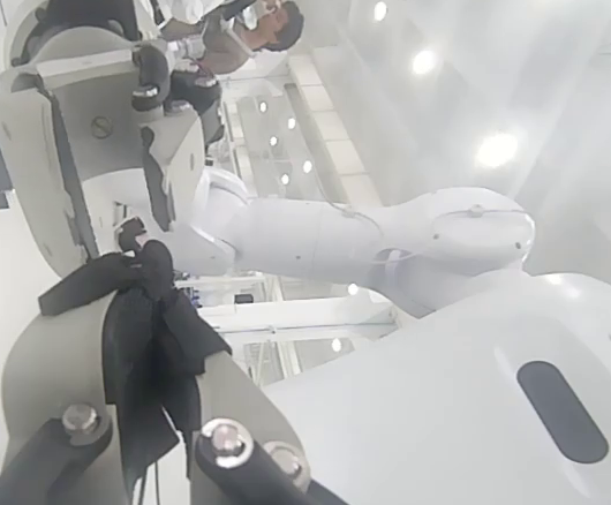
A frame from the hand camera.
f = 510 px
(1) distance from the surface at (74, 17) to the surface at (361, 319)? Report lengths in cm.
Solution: 524.6
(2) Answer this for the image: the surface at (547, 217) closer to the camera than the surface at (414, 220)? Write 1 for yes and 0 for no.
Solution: 0
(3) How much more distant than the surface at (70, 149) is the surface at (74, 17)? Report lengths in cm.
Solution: 4.5
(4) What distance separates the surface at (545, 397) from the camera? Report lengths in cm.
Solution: 36.9
